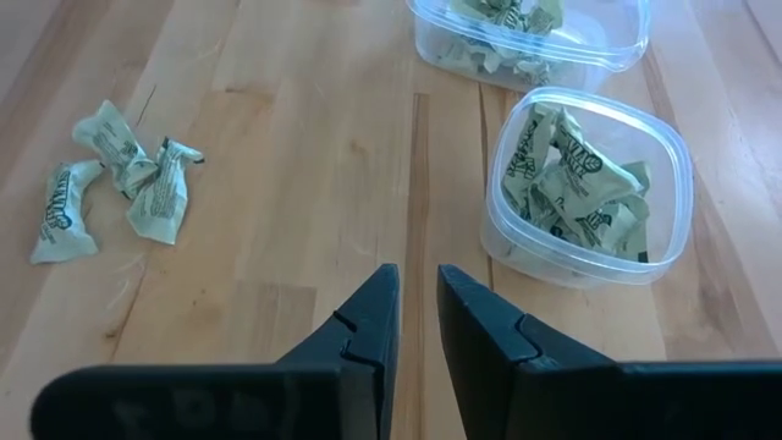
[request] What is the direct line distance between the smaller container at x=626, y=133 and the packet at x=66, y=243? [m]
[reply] 0.28 meters
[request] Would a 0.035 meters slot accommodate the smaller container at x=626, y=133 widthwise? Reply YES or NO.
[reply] NO
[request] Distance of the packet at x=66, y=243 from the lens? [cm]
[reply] 20 centimeters
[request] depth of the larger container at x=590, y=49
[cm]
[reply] 22 centimeters
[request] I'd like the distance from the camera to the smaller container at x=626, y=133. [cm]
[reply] 19 centimeters
